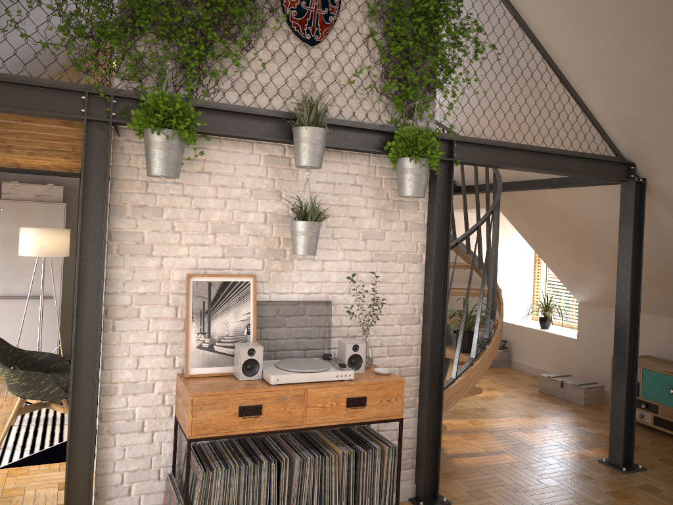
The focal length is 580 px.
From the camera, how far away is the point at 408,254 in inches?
157

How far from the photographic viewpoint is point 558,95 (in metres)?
4.71

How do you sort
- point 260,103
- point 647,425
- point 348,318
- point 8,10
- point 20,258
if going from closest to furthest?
point 8,10, point 260,103, point 348,318, point 647,425, point 20,258

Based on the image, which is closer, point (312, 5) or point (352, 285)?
point (312, 5)

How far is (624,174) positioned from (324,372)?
3.11m

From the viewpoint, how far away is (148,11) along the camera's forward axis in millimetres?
3174

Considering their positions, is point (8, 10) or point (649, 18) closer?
point (8, 10)

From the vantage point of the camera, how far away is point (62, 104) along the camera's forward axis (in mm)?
3073

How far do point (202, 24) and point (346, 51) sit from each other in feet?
3.11

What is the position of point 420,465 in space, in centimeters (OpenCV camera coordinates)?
(58, 162, 398)

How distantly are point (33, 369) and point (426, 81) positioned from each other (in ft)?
13.5

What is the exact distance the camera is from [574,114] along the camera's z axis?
476cm

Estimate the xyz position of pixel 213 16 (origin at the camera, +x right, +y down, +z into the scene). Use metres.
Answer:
(-0.72, -1.23, 3.39)

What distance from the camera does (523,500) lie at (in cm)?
409

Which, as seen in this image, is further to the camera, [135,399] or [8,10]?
[135,399]

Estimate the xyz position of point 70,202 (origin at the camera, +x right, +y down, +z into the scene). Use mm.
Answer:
(-3395, -318, 7436)

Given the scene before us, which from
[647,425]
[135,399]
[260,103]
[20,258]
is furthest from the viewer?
[20,258]

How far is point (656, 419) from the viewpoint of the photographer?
568 centimetres

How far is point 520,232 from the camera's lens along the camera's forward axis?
693 centimetres

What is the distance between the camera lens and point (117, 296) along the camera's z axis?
3.23 metres

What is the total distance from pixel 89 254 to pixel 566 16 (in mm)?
3471

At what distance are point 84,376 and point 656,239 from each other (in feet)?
16.0

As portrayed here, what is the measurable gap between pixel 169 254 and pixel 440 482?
8.67 ft
